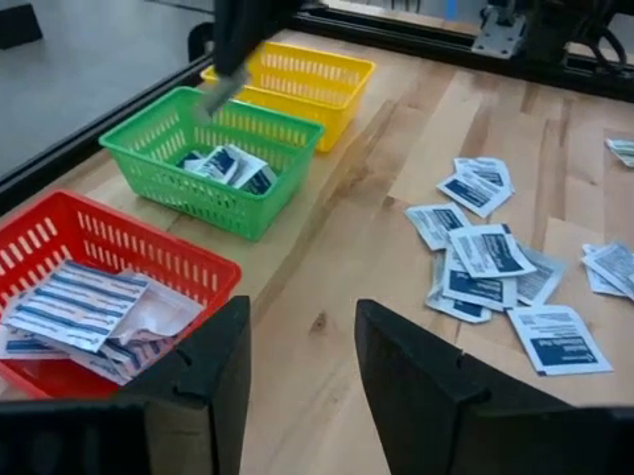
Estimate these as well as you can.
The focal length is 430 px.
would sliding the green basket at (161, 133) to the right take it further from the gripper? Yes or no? No
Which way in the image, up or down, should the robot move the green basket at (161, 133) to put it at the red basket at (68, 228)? Down
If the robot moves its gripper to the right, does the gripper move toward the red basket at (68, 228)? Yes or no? No
